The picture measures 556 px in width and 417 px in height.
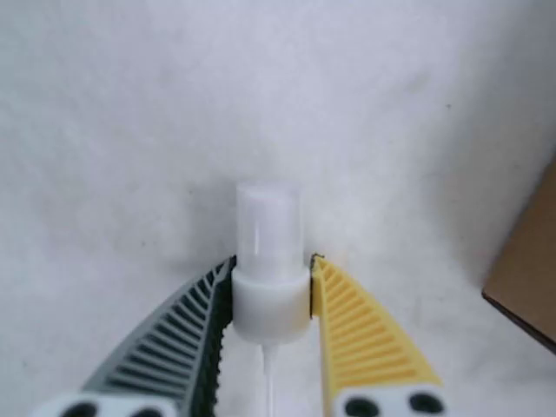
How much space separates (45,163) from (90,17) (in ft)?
0.145

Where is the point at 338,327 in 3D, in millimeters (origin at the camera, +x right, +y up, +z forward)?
(16, -30, 96)

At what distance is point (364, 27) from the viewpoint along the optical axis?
114 mm

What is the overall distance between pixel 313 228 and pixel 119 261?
6.4cm

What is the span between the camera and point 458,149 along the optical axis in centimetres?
12.5

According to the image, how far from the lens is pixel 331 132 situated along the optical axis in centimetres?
12.2

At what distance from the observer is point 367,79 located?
0.118 m

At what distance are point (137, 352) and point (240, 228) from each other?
1.61 inches

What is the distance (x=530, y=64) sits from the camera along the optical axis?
0.392 ft

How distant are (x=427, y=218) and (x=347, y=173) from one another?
32mm

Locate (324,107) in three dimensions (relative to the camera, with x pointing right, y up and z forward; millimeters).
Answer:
(16, 29, 120)

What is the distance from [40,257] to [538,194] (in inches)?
6.42

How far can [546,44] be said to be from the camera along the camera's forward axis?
0.118m

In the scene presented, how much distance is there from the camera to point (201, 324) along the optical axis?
0.096 meters

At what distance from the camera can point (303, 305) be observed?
4.41 inches

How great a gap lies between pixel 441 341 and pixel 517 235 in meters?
0.045

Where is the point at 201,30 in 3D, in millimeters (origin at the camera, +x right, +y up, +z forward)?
(-19, 49, 112)

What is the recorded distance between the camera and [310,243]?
132mm
